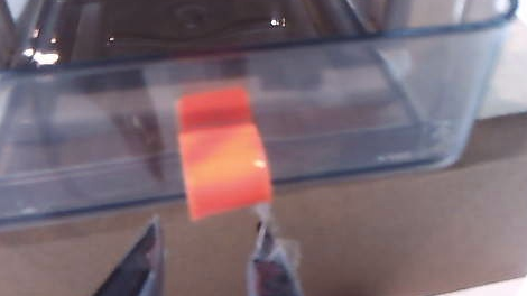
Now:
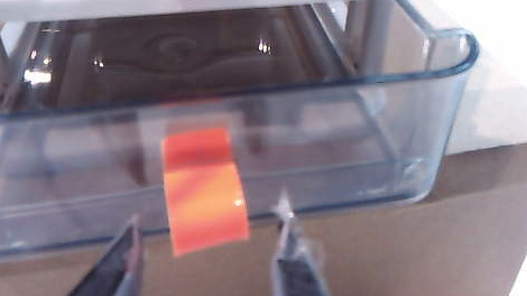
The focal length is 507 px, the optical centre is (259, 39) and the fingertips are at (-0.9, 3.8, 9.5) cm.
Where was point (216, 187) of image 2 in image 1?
[235, 149]
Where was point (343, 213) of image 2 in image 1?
[365, 179]
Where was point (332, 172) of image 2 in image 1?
[355, 136]
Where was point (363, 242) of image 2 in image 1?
[384, 211]
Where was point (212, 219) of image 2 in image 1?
[232, 182]
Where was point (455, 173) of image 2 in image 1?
[482, 138]
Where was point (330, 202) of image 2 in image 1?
[352, 167]
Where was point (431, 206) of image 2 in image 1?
[456, 173]
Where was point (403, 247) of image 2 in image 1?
[425, 216]
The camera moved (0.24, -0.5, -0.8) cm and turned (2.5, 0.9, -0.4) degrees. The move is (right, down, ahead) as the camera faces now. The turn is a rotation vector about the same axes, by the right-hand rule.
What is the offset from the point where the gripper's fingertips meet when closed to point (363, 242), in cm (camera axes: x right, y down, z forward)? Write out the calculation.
Match in image 1: (384, 211)
Lens distortion: small
With the camera's turn undone = (384, 211) rotated by (-2.5, -0.9, 0.4) degrees = (376, 236)
Shift in x = 376 - 363 = 13 px
Pixels from centre = 376 - 259 = 117 px
Depth = (focal length × move right - pixels from centre × move ahead) / shift = (507 × 0.24 - 117 × (-0.8)) / 13 = (121.68 - (-93.6)) / 13 = 215.28 / 13 = 16.6 cm
Right of the camera = (x - centre x) × depth / focal length = (363 - 259) × 16.6 / 507 = 3.4 cm
Down from the camera = (y - centre y) × depth / focal length = (242 - 39) × 16.6 / 507 = 6.6 cm
From the fingertips = (right, down, depth) - fingertips = (3.4, 6.6, 16.6) - (-0.9, 3.8, 9.5) = (4.3, 2.8, 7.1) cm
Between the fingers? no
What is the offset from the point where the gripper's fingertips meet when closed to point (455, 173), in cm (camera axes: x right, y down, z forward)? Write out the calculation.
Match in image 1: (482, 138)
Lens distortion: small
With the camera's turn undone = (482, 138) rotated by (-2.5, -0.9, 0.4) degrees = (474, 162)
Shift in x = 474 - 455 = 19 px
Pixels from centre = 474 - 259 = 215 px
Depth = (focal length × move right - pixels from centre × move ahead) / shift = (507 × 0.24 - 215 × (-0.8)) / 19 = (121.68 - (-172)) / 19 = 293.68 / 19 = 15.5 cm
Right of the camera = (x - centre x) × depth / focal length = (455 - 259) × 15.5 / 507 = 6.0 cm
Down from the camera = (y - centre y) × depth / focal length = (173 - 39) × 15.5 / 507 = 4.1 cm
From the fingertips = (right, down, depth) - fingertips = (6.0, 4.1, 15.5) - (-0.9, 3.8, 9.5) = (6.9, 0.3, 6.0) cm
Between the fingers? no
